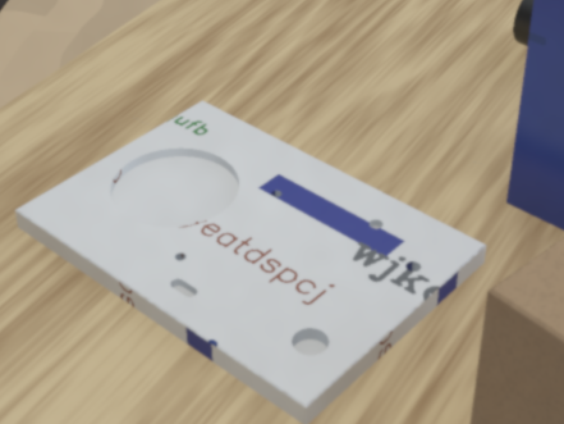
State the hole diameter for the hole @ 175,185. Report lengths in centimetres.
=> 5.0 cm
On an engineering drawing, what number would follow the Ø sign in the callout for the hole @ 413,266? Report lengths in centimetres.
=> 0.5 cm
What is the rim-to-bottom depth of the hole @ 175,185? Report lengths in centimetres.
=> 0.4 cm
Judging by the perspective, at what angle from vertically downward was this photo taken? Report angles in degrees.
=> 51°
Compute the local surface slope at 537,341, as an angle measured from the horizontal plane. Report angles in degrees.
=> 90°
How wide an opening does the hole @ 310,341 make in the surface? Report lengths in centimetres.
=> 1.2 cm
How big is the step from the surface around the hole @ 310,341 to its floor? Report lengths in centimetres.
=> 0.5 cm
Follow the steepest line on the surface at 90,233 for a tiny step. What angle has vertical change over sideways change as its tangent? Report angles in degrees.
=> 0°
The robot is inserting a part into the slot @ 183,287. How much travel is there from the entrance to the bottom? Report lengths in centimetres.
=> 0.3 cm
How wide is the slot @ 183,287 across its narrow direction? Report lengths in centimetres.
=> 0.5 cm
